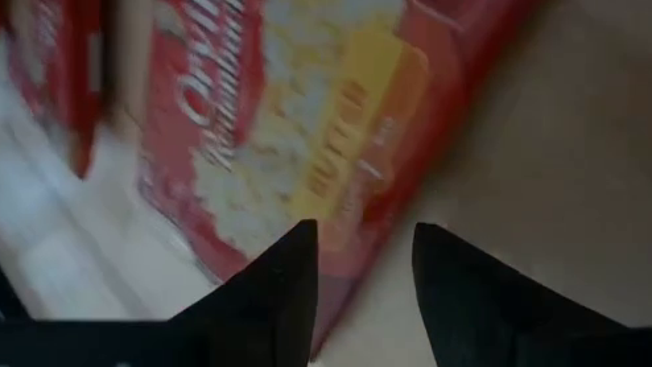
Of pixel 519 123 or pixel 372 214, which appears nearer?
pixel 519 123

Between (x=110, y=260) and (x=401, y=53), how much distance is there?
23.6 cm

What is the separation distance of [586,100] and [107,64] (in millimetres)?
183

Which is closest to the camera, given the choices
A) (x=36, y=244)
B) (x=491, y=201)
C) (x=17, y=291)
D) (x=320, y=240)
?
(x=491, y=201)

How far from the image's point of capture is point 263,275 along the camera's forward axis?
74 millimetres

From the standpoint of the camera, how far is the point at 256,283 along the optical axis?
7.1cm

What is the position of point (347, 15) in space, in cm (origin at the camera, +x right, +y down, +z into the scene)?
(0.5, -3.9, 9.6)

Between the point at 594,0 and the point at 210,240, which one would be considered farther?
the point at 210,240

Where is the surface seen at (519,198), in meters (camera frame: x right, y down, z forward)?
(0.043, 0.003, 0.094)

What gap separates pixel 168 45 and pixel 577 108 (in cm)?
12.2

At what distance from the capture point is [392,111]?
9.7 cm

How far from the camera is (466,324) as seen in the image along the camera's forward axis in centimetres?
7.6

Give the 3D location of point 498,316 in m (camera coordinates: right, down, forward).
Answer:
(0.026, 0.020, 0.064)

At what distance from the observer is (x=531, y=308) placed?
63 millimetres

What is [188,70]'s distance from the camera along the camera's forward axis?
139mm

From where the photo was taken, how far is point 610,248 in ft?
0.280

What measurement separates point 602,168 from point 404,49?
0.150 ft

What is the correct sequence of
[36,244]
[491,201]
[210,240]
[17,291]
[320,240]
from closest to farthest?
[491,201], [320,240], [210,240], [36,244], [17,291]

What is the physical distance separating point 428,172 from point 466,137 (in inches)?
0.52

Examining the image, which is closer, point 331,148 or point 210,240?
point 331,148

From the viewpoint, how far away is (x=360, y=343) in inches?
5.60

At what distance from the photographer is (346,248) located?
0.122 meters

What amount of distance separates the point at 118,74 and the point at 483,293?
17.3 centimetres
